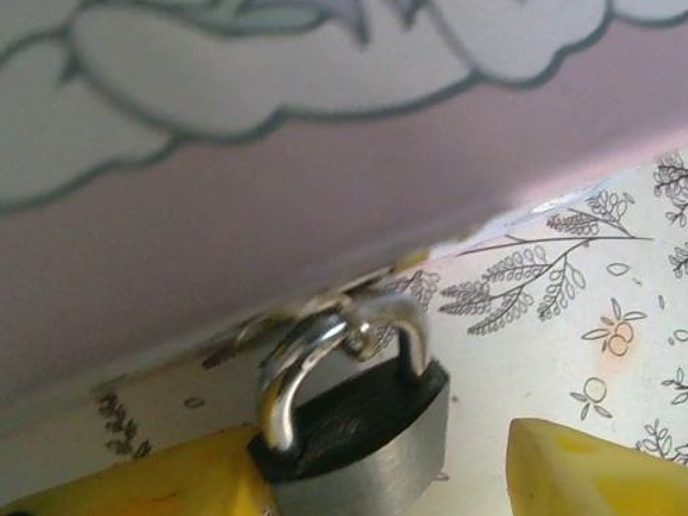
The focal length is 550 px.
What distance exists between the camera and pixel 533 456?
78mm

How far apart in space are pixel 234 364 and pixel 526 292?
2.59 inches

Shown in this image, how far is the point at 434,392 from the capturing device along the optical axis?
90mm

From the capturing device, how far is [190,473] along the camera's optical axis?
75 mm

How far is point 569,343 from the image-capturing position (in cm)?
12.2

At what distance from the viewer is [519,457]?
8.6 cm

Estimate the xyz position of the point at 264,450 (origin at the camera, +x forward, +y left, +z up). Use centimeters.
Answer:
(8.3, 1.2, -2.9)

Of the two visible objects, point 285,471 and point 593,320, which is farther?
point 593,320

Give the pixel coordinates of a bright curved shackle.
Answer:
(292, 376)

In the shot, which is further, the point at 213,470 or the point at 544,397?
the point at 544,397

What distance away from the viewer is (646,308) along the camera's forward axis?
0.425 feet

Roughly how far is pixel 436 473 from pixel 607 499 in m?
0.04

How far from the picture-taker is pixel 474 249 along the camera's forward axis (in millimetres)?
121

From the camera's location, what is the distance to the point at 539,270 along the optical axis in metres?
0.12

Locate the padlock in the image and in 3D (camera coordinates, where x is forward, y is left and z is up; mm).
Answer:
(357,460), at (81, -2, -30)

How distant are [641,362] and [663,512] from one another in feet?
0.21

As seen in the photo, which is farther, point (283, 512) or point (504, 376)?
point (504, 376)

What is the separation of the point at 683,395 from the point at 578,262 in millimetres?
41

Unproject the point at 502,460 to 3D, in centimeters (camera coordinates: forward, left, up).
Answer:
(11.1, -3.3, -4.2)
